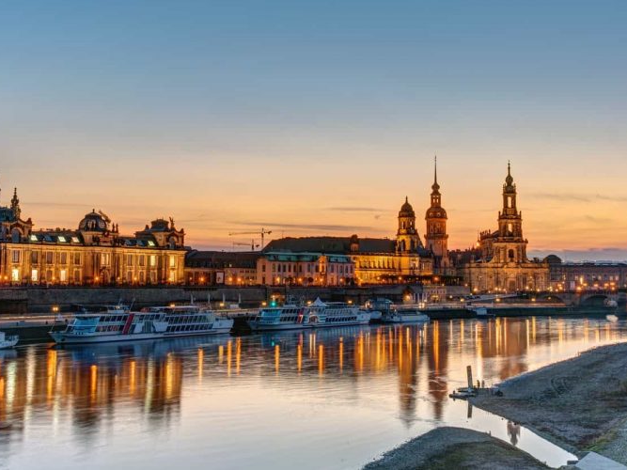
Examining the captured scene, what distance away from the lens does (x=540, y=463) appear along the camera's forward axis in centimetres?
3392

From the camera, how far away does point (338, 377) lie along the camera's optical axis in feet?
209

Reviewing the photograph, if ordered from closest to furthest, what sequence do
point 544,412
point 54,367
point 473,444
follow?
point 473,444 → point 544,412 → point 54,367

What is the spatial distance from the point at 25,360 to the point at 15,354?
5.03 m

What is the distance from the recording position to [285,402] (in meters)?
51.3

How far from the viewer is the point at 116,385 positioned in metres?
57.2

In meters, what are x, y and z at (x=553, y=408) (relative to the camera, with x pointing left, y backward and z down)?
(-12.23, -46.59, 8.86)

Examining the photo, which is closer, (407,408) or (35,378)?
(407,408)

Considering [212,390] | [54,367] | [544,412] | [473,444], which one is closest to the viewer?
[473,444]

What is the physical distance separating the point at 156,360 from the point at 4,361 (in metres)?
11.9

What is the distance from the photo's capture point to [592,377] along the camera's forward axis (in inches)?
2372

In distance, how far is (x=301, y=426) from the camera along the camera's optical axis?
43.9m

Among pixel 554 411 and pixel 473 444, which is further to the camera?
pixel 554 411

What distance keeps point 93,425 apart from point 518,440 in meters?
19.6

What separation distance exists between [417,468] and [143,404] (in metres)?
20.9

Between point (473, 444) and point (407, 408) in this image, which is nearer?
point (473, 444)

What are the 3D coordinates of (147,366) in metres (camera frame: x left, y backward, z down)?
(12.76, -69.54, 10.05)

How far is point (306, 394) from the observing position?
54.9 m

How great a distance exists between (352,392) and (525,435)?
17145 millimetres

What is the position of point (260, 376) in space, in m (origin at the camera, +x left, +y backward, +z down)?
(3.70, -63.77, 9.93)

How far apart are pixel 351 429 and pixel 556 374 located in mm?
24744

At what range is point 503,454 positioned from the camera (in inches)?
1399

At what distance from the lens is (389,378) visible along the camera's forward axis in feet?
208
